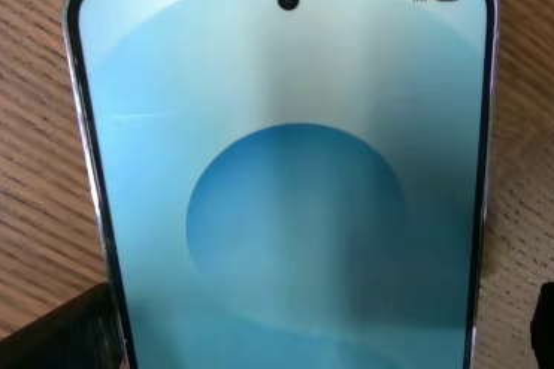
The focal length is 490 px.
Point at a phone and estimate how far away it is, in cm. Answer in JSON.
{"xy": [284, 81], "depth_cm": 8.5}
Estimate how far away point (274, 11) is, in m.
0.08
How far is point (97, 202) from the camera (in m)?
0.09
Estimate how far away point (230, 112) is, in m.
0.09
